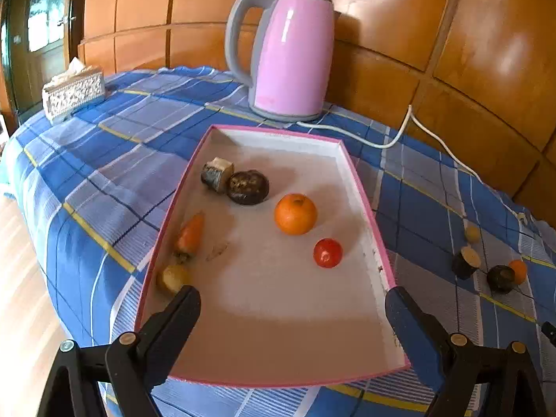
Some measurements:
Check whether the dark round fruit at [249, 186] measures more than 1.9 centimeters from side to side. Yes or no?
Yes
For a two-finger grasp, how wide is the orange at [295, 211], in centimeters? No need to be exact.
Roughly 4 centimeters
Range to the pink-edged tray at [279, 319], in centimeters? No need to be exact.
Roughly 17 centimeters
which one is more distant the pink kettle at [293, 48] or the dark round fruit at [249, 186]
The pink kettle
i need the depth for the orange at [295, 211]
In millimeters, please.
Roughly 208 millimeters
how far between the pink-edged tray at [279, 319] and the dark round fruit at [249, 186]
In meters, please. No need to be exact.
Roughly 0.13 meters
